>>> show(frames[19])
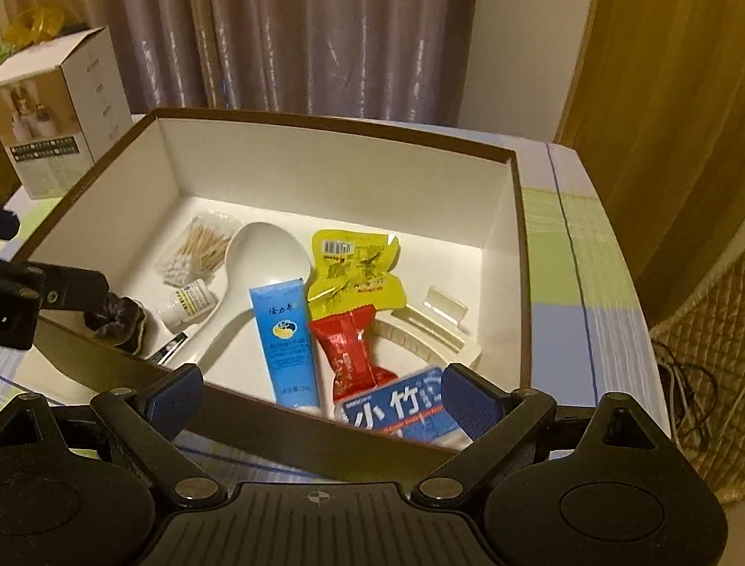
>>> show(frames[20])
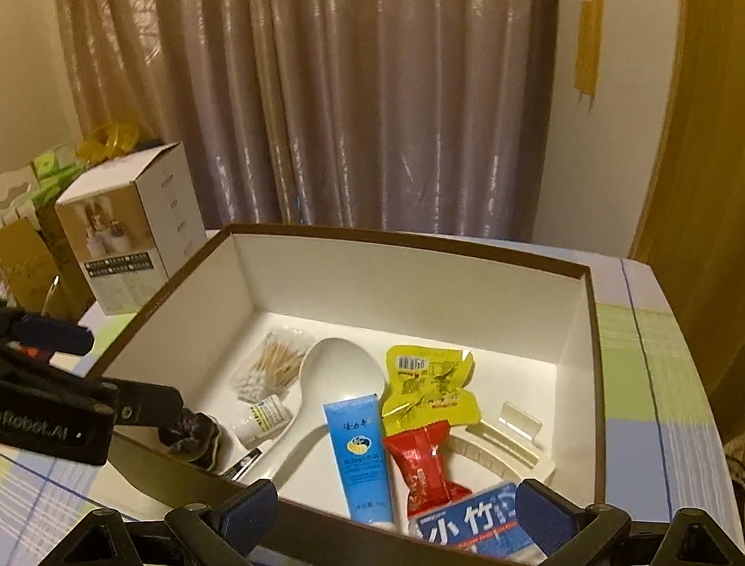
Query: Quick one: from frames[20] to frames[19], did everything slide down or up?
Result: Up.
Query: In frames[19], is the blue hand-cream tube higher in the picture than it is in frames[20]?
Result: Yes.
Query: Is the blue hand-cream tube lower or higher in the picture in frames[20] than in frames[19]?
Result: Lower.
